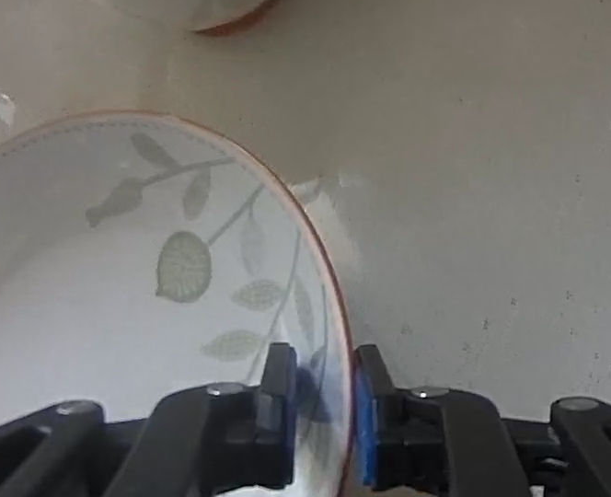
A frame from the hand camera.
Input: What's the as-the-crow-flies distance from the surface at (47, 330) to the surface at (515, 492)?
(1) 1 inch
(2) 6 inches
(3) 13 inches
(4) 3 inches
Output: 2
Input: Quick one: depth of the surface at (515, 492)?
(1) 3 inches
(2) 5 inches
Output: 1
Input: Give me the depth of the surface at (319, 84).
(1) 1 inch
(2) 5 inches
(3) 11 inches
(4) 3 inches
Output: 3
